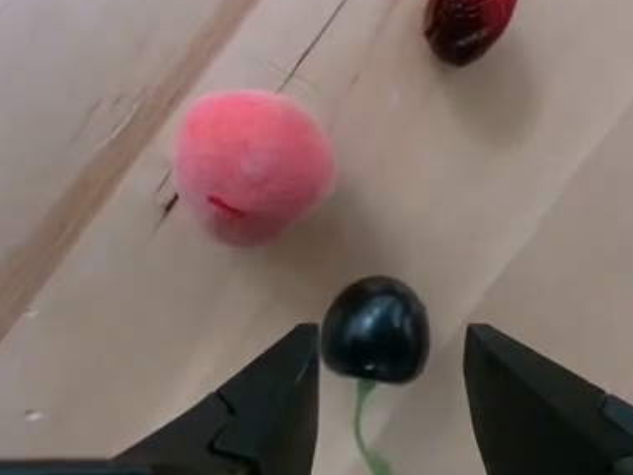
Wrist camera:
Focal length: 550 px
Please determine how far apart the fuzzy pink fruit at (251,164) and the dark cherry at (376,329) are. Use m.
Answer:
About 0.045 metres.
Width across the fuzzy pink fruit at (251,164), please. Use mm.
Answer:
30 millimetres or so.
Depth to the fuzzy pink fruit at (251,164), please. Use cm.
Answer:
The depth is 10.2 centimetres.
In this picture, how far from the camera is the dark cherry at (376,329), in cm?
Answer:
Estimated at 12.0 centimetres.
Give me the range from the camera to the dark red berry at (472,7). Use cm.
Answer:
Roughly 11.6 centimetres.
